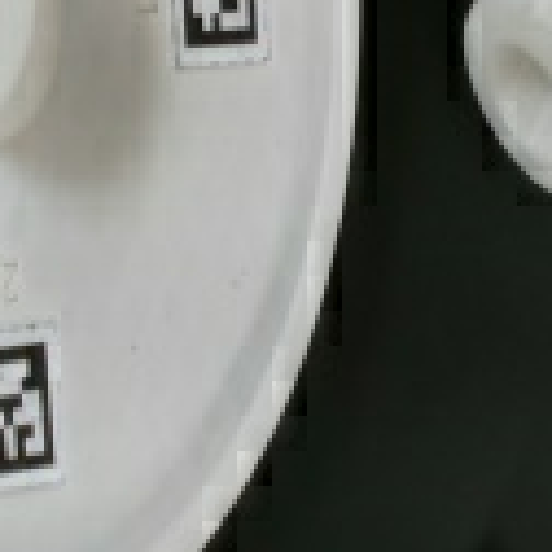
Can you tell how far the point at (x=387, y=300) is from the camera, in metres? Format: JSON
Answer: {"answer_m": 0.207}
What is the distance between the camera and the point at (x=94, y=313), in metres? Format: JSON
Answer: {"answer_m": 0.203}
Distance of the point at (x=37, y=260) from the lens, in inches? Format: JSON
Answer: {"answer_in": 7.9}
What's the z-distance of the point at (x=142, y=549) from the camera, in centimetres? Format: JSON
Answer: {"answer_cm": 20.1}
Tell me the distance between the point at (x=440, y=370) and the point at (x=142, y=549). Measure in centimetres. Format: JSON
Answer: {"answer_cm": 9.3}
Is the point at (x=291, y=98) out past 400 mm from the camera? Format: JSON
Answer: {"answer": false}
